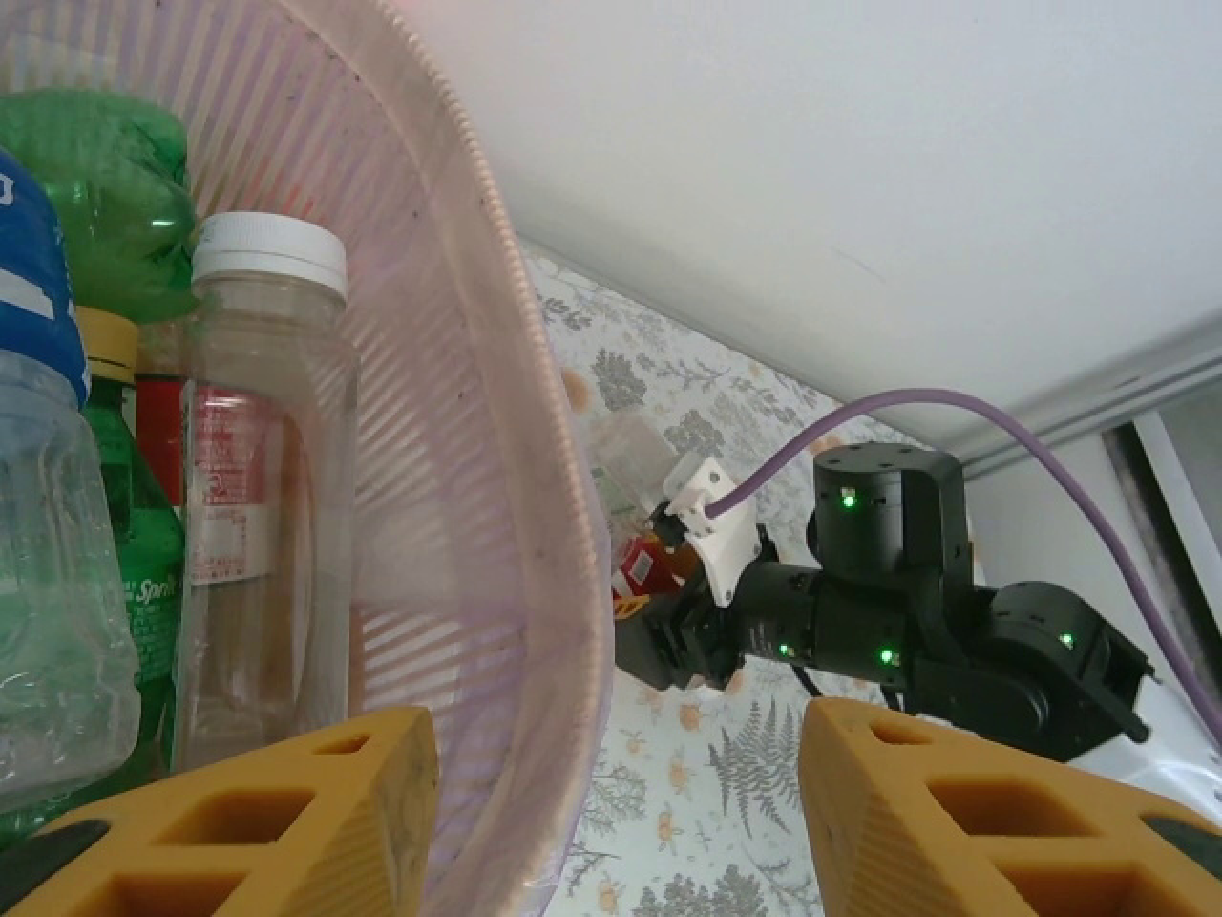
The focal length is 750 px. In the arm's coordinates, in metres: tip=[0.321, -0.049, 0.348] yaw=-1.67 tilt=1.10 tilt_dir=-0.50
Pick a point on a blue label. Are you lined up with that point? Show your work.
Blue label: pixel (41, 329)
Spot straight below the gripper: (161, 847)
Offset right in the image ≈ -0.081 m
Offset up in the image ≈ 0.073 m
Image right, in the arm's axes = (cos(yaw), sin(yaw)) = (cos(-1.67), sin(-1.67)) = (-0.099, -0.995)
Image up, in the arm's axes = (-sin(yaw), cos(yaw)) = (0.995, -0.099)
Move = offset right · image right + offset up · image up = -0.081 · (-0.099, -0.995) + 0.073 · (0.995, -0.099) = (0.081, 0.073) m
New position = tip + move = (0.321, -0.049) + (0.081, 0.073) = (0.402, 0.024) m
Length of the move = √(0.081² + 0.073²) = 0.109 m
Lined up (within 0.02 m)? 0.109 ≥ 0.02, so no
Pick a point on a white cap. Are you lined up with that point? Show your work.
White cap: pixel (260, 243)
Spot straight below the gripper: (161, 847)
Offset right in the image ≈ -0.048 m, ignoring height (the point only appears right of the landing spot because of the viewpoint)
Offset up in the image ≈ 0.131 m
Image right, in the arm's axes = (cos(yaw), sin(yaw)) = (cos(-1.67), sin(-1.67)) = (-0.099, -0.995)
Image up, in the arm's axes = (-sin(yaw), cos(yaw)) = (0.995, -0.099)
Move = offset right · image right + offset up · image up = -0.048 · (-0.099, -0.995) + 0.131 · (0.995, -0.099) = (0.135, 0.035) m
New position = tip + move = (0.321, -0.049) + (0.135, 0.035) = (0.456, -0.014) m
Length of the move = √(0.135² + 0.035²) = 0.139 m
Lined up (within 0.02 m)? 0.139 ≥ 0.02, so no
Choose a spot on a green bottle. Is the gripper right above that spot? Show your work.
Green bottle: pixel (146, 524)
Spot straight below the gripper: (161, 847)
Offset right in the image ≈ -0.051 m
Offset up in the image ≈ 0.072 m
Image right, in the arm's axes = (cos(yaw), sin(yaw)) = (cos(-1.67), sin(-1.67)) = (-0.099, -0.995)
Image up, in the arm's axes = (-sin(yaw), cos(yaw)) = (0.995, -0.099)
Move = offset right · image right + offset up · image up = -0.051 · (-0.099, -0.995) + 0.072 · (0.995, -0.099) = (0.077, 0.044) m
New position = tip + move = (0.321, -0.049) + (0.077, 0.044) = (0.398, -0.005) m
Length of the move = √(0.077² + 0.044²) = 0.089 m
Lined up (within 0.02 m)? 0.089 ≥ 0.02, so no
